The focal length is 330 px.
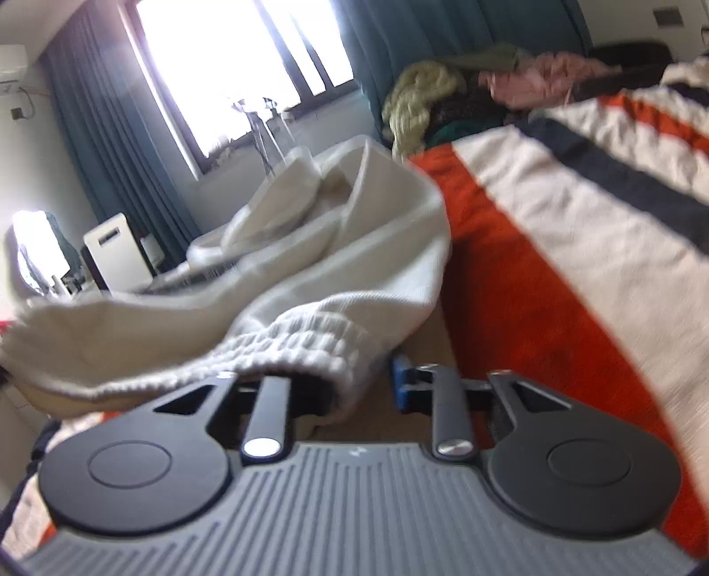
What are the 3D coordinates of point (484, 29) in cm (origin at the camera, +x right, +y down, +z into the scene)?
(61.6, -125.8, 122.7)

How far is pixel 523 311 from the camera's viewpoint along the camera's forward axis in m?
0.19

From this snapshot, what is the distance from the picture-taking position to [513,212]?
0.30m

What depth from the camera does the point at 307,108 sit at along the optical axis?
1600 millimetres

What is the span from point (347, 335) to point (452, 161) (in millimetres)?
452

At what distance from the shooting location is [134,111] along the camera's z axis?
4.670 ft

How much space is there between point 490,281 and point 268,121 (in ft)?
5.16

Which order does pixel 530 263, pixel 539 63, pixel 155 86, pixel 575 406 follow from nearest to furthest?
1. pixel 575 406
2. pixel 530 263
3. pixel 539 63
4. pixel 155 86

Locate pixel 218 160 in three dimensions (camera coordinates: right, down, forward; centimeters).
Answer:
(-82.0, -67.7, 167.9)

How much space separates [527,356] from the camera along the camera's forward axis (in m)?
0.16

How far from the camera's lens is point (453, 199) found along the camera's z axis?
0.40 metres

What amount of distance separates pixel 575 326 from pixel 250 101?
5.236ft

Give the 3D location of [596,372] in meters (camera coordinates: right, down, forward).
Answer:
(0.114, 0.046, 0.127)

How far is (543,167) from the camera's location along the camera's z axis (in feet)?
1.19

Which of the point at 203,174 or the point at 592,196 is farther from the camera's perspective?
the point at 203,174

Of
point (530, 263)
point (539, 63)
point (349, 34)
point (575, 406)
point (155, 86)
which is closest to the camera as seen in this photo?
point (575, 406)

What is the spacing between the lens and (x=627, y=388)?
4.29 inches

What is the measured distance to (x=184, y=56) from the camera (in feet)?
4.80

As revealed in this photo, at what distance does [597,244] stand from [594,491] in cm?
22.8

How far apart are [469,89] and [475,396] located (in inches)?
54.48

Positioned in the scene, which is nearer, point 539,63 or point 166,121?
point 539,63

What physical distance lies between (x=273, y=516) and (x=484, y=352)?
0.534 ft

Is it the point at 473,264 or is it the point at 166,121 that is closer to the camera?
the point at 473,264
